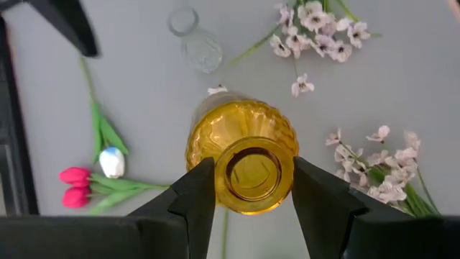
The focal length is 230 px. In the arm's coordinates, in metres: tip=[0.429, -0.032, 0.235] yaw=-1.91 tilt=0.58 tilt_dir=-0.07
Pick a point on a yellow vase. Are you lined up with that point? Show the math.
Yellow vase: at (241, 132)
Where the gripper would land: (253, 172)
Error right in the picture: about -0.004 m
Error up in the picture: about 0.019 m
Picture right, in the arm's axes = (cos(yaw), sin(yaw)) = (cos(-1.91), sin(-1.91)) = (-0.333, -0.943)
Picture up, in the arm's axes = (-sin(yaw), cos(yaw)) = (0.943, -0.333)
Move = error right * picture right + error up * picture up = -0.004 * (-0.333, -0.943) + 0.019 * (0.943, -0.333) = (0.019, -0.003) m
New position = tip + move = (0.429, -0.032) + (0.019, -0.003) = (0.448, -0.035) m
Length of the move = sqrt(0.019^2 + (-0.003)^2) = 0.019 m
Lined up (within 0.02 m)? 0.019 < 0.02, so yes
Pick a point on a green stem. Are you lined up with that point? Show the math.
Green stem: at (355, 19)
Where the gripper would land: (253, 172)
Error right in the picture: about 0.135 m
Error up in the picture: about 0.225 m
Picture right, in the arm's axes = (cos(yaw), sin(yaw)) = (cos(-1.91), sin(-1.91)) = (-0.333, -0.943)
Picture up, in the arm's axes = (-sin(yaw), cos(yaw)) = (0.943, -0.333)
Move = error right * picture right + error up * picture up = 0.135 * (-0.333, -0.943) + 0.225 * (0.943, -0.333) = (0.167, -0.202) m
New position = tip + move = (0.429, -0.032) + (0.167, -0.202) = (0.596, -0.234) m
Length of the move = sqrt(0.167^2 + (-0.202)^2) = 0.262 m
Lined up (within 0.02 m)? 0.262 >= 0.02, so no
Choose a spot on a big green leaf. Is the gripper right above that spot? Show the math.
Big green leaf: at (111, 136)
Where the gripper would land: (253, 172)
Error right in the picture: about -0.248 m
Error up in the picture: about 0.067 m
Picture right, in the arm's axes = (cos(yaw), sin(yaw)) = (cos(-1.91), sin(-1.91)) = (-0.333, -0.943)
Picture up, in the arm's axes = (-sin(yaw), cos(yaw)) = (0.943, -0.333)
Move = error right * picture right + error up * picture up = -0.248 * (-0.333, -0.943) + 0.067 * (0.943, -0.333) = (0.146, 0.212) m
New position = tip + move = (0.429, -0.032) + (0.146, 0.212) = (0.575, 0.180) m
Length of the move = sqrt(0.146^2 + 0.212^2) = 0.257 m
Lined up (within 0.02 m)? 0.257 >= 0.02, so no
